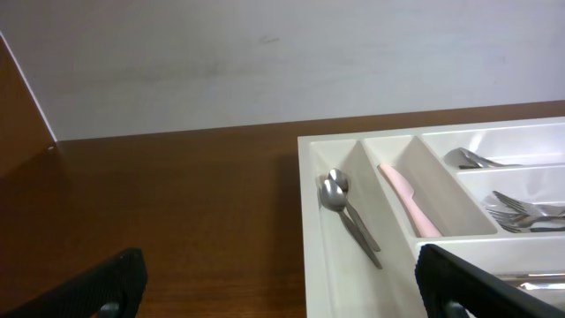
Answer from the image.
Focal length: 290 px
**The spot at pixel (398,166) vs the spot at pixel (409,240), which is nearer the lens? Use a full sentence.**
Of the two, the spot at pixel (398,166) and the spot at pixel (409,240), the one nearest the camera is the spot at pixel (409,240).

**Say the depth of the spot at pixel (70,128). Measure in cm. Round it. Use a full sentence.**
The z-distance from the camera to the spot at pixel (70,128) is 65 centimetres.

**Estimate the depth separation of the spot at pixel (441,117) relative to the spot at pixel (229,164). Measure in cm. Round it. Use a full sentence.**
The spot at pixel (441,117) sits deeper in the scene than the spot at pixel (229,164), by 8 centimetres.

